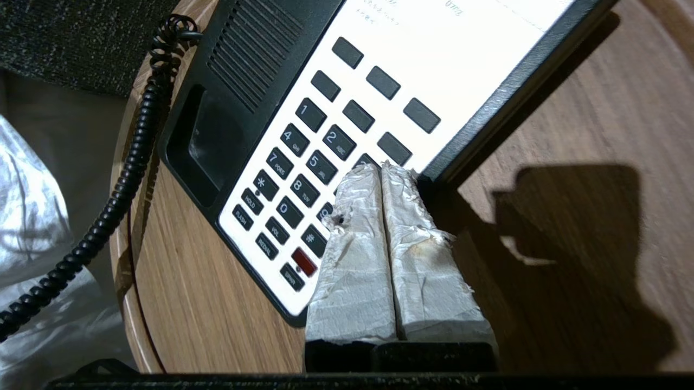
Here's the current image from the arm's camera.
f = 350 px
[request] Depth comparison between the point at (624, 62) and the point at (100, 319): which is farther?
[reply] the point at (100, 319)
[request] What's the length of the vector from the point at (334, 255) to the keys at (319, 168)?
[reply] approximately 94 mm
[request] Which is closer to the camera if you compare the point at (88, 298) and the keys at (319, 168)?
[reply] the keys at (319, 168)
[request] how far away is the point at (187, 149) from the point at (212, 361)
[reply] approximately 150 mm
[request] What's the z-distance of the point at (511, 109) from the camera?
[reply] approximately 133 mm
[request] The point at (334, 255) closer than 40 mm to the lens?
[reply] no
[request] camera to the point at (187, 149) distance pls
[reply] approximately 234 mm
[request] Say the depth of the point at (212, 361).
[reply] approximately 249 mm
